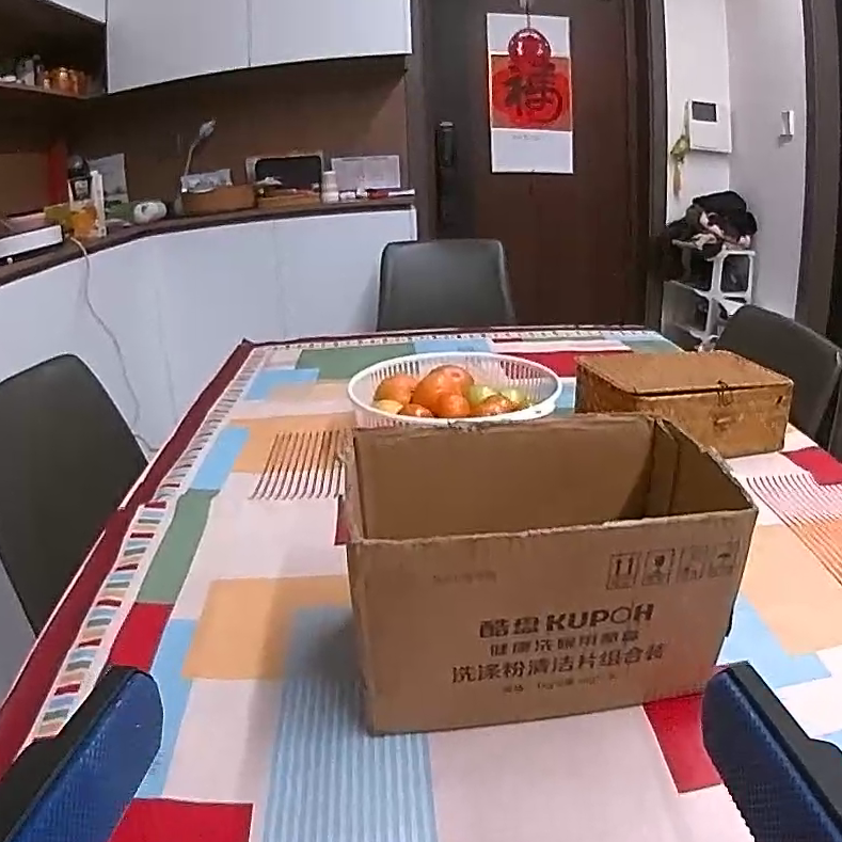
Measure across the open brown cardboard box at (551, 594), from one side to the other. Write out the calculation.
Actual size ≈ 20.7 cm
Edge pixels: (543, 418), (558, 717)
Size in pixels = √((558 - 543)² + (717 - 418)²) = 299 px
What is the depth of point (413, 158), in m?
2.151
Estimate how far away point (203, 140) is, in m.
2.058
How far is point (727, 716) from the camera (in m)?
0.102
